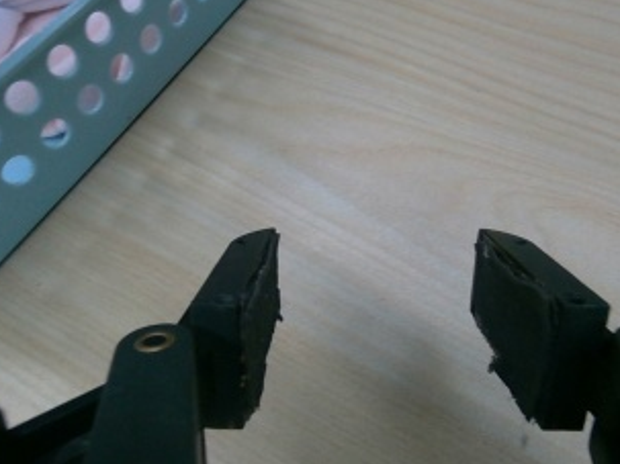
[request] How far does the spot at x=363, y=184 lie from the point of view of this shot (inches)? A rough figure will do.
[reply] 6in.
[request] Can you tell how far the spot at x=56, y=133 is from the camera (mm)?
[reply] 140mm.
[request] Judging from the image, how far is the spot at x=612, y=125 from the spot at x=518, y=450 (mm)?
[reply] 116mm.
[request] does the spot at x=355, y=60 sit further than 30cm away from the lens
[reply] No.
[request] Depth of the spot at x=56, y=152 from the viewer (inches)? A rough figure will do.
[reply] 6in.
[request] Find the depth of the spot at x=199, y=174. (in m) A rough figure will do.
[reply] 0.15m.
